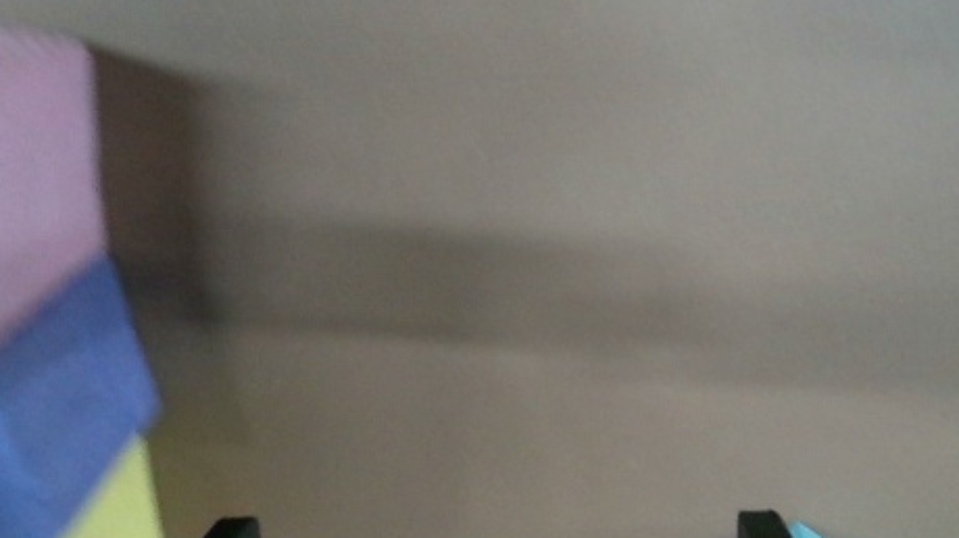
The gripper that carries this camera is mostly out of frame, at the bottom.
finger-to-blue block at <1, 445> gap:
5.1 inches
